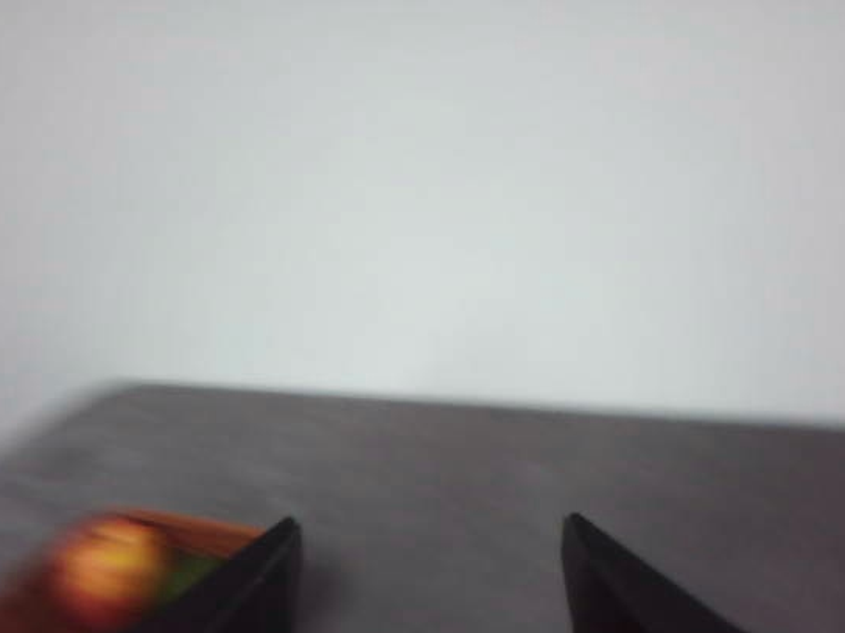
> With the gripper opened to 2.4 inches, will the apple at pixel (112, 563) fit between the fingers? (yes/no)
No
